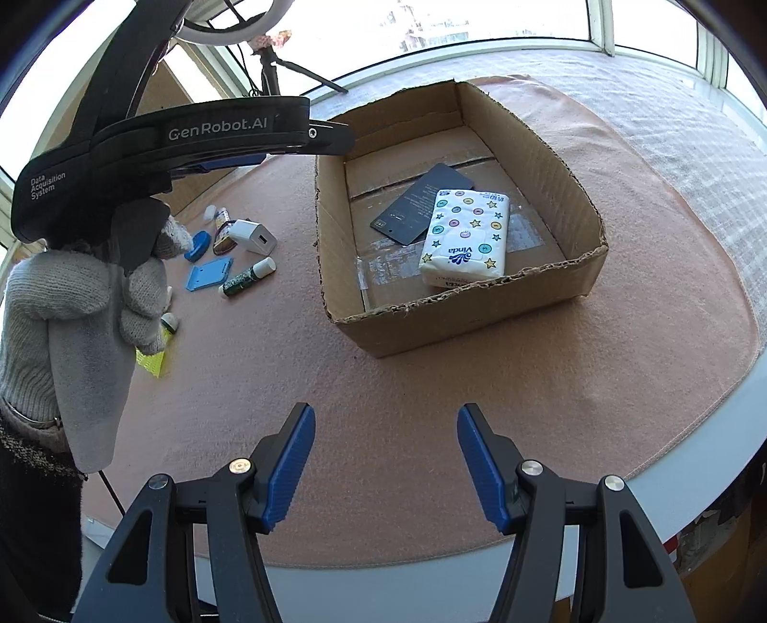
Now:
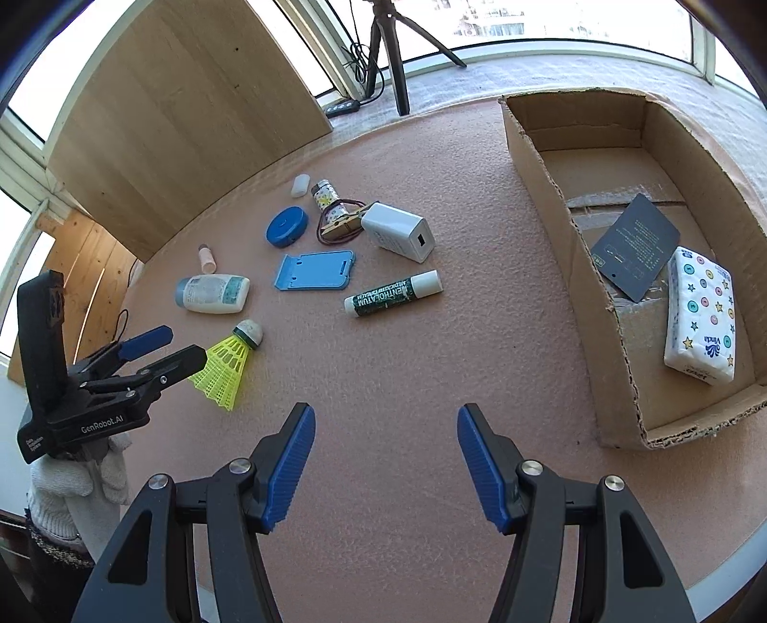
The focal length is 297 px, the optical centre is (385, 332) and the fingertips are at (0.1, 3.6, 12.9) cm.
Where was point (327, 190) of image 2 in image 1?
[222, 215]
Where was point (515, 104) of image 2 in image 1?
[336, 124]
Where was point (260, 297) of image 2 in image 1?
[178, 298]
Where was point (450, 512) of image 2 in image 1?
[271, 419]
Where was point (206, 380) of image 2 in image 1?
[145, 359]
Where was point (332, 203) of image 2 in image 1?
[223, 224]
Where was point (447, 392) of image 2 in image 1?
[270, 335]
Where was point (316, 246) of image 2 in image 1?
[212, 256]
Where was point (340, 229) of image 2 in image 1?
[225, 242]
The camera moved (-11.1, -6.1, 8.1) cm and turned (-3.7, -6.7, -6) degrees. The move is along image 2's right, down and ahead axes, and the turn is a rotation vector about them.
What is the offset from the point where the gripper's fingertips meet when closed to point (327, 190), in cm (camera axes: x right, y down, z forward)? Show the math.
In image 1: (222, 215)
Lens distortion: too large to triangulate
Depth ~ 29.1 cm
Right of the camera ~ -6.3 cm
Down from the camera ~ -15.4 cm
From the fingertips = (right, down, depth) - fingertips = (-6.3, -15.4, 29.1) - (0.1, 3.6, 12.9) = (-6.4, -19.0, 16.2) cm
Between the fingers? no
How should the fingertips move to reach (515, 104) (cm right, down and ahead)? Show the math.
In image 1: (336, 124)
Lens distortion: too large to triangulate
Depth ~ 17.4 cm
Right of the camera ~ 10.8 cm
Down from the camera ~ -19.0 cm
From the fingertips = (right, down, depth) - fingertips = (10.8, -19.0, 17.4) - (0.1, 3.6, 12.9) = (10.7, -22.6, 4.5) cm
Between the fingers? no
